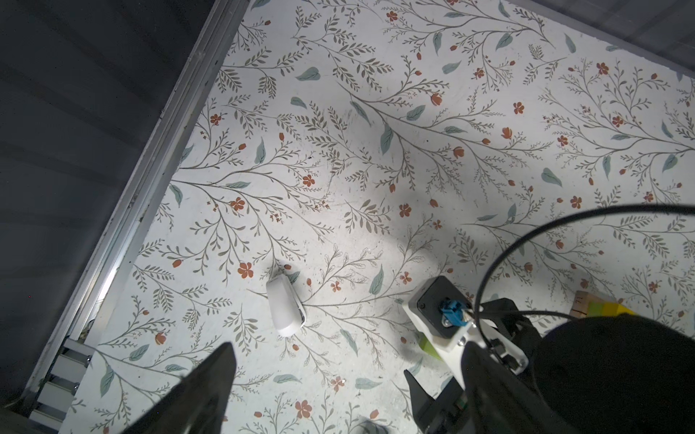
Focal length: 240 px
> I'm trying to tell which is farther from the camera, the spot at pixel (488,373) or the spot at pixel (555,293).
the spot at pixel (555,293)
> How far from the camera would you say the spot at pixel (129,274) is in mm?
approximately 285 mm
> Given the spot at pixel (611,140) and the spot at pixel (589,360), return the one farther from the camera.
the spot at pixel (611,140)
> Estimate the distance that separates the spot at pixel (488,373) and the spot at pixel (78,339). In mm, please.
approximately 433 mm
> Along the viewing direction, how far away is the spot at pixel (476,101) in mm?
approximately 338 mm
